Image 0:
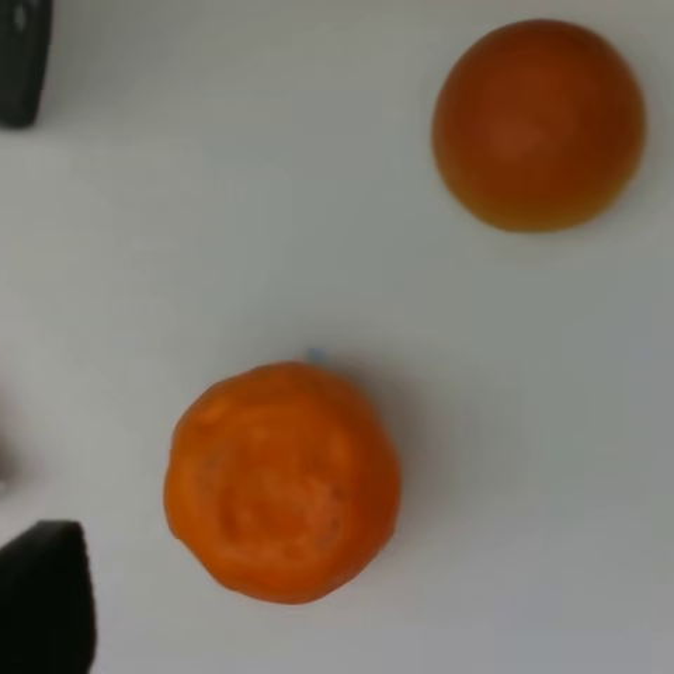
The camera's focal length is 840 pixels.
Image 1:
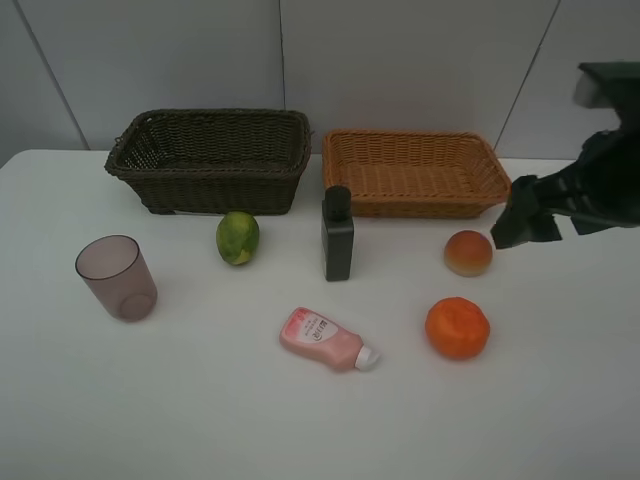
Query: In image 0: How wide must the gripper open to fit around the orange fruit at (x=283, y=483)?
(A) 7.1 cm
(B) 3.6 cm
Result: (A)
